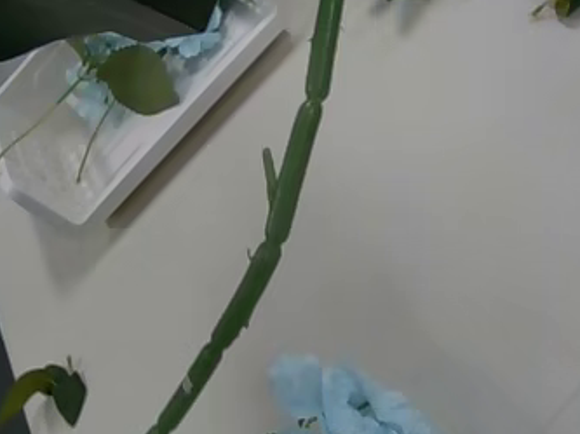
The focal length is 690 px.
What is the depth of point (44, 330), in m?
0.780
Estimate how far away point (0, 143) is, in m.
0.818
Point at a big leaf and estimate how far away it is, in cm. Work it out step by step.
Location: (138, 79)
Edges: (115, 52), (165, 108)
Span in the image = √((165 - 115)² + (108 - 52)²) = 75 px
Actual span ≈ 8.8 cm
Distance = focal length × actual span / span in the image = 690 × 8.8 / 75 = 81.0 cm
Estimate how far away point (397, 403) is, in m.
0.423
